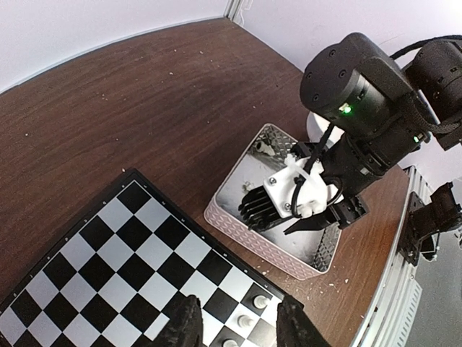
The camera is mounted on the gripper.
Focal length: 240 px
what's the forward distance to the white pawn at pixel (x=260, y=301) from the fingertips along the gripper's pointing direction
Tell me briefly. Close to 116 millimeters.
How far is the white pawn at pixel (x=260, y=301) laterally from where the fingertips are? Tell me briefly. Maybe 25 millimeters to the right.
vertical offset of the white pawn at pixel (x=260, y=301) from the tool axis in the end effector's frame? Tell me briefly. You'd move 149 millimeters down.
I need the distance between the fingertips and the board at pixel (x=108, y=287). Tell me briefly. Estimated at 193 millimeters.
